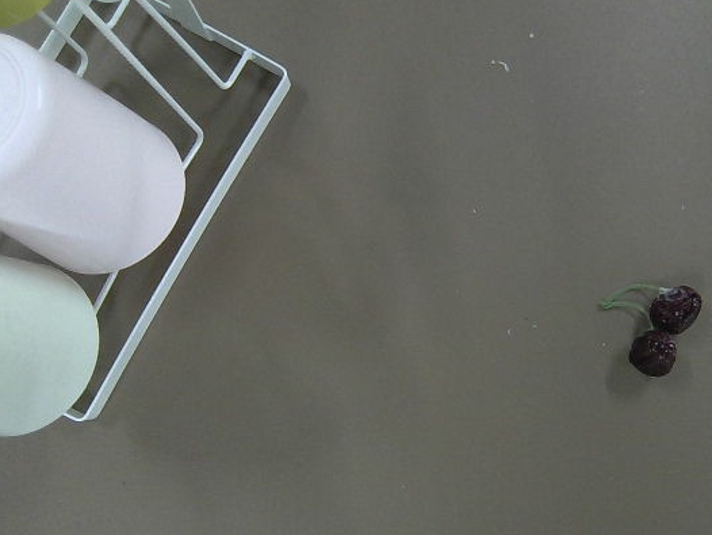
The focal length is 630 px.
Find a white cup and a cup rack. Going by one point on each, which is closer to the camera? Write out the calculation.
White cup: at (81, 180), depth ≈ 22.6 cm
Cup rack: at (179, 10), depth ≈ 34.8 cm
Comparison: 22.6 < 34.8
Closer to the camera: white cup
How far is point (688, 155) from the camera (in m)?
0.38
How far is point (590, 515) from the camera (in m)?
0.36
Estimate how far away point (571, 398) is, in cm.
36.4
